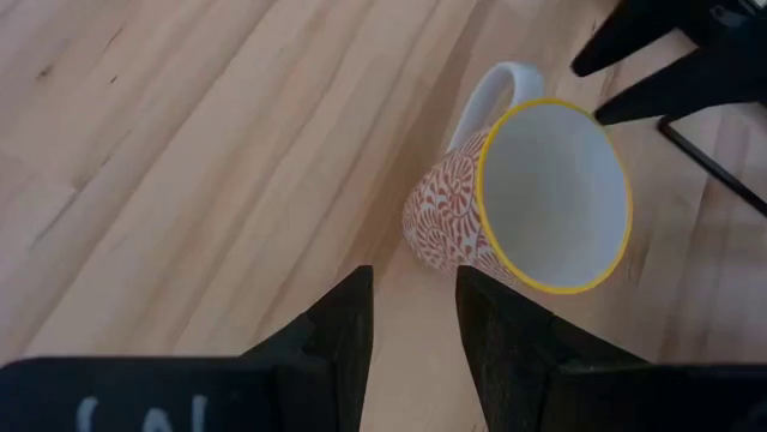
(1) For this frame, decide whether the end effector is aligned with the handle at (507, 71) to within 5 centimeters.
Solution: no
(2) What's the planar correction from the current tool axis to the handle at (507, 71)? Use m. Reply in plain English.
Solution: To line the gripper up with the handle at (507, 71) in its own frame, it should move 0.050 meters to the right and 0.060 meters up.
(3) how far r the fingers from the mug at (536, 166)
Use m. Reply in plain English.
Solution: The gap from the gripper tips to the mug at (536, 166) is around 0.102 meters.
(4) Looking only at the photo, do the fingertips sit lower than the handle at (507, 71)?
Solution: Yes.
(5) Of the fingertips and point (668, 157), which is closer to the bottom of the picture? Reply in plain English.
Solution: The fingertips are closer to the bottom edge than point (668, 157).
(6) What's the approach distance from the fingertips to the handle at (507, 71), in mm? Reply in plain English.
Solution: The along-axis distance from the fingertips to the handle at (507, 71) works out to 112 millimeters.
